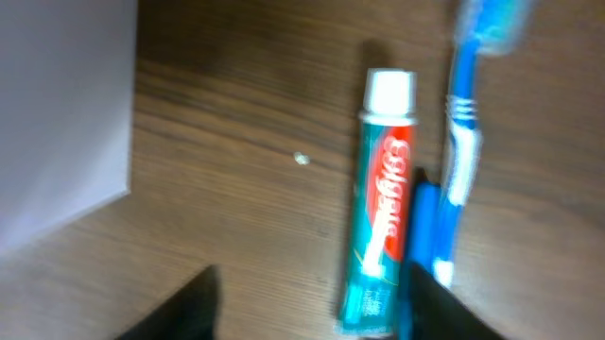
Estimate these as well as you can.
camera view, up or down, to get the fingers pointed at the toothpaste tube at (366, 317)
down
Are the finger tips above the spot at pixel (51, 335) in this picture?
yes
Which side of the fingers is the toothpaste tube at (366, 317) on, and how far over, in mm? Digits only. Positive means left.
-36
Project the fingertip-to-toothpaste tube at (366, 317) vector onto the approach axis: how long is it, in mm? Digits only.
46
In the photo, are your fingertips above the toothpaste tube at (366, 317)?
yes
